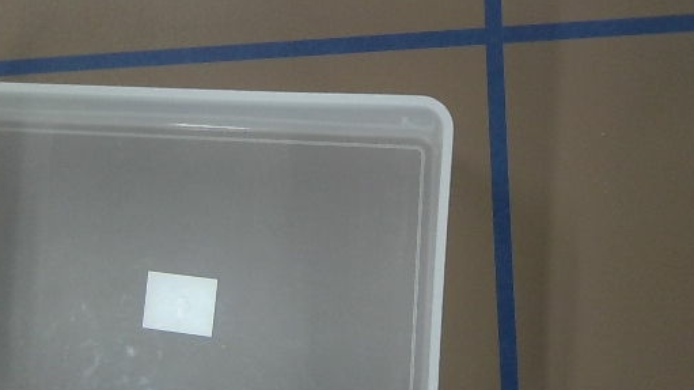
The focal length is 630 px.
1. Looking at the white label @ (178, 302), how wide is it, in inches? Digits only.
1.7
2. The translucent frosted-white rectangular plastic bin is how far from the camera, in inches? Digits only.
15.4
